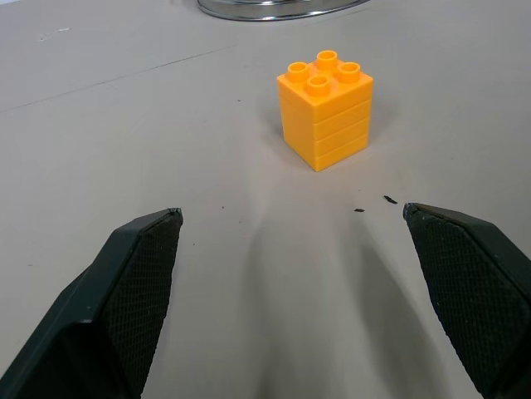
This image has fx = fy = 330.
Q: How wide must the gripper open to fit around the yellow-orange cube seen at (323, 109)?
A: ~1.7 inches.
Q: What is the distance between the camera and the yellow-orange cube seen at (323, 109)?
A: ~5.4 inches.
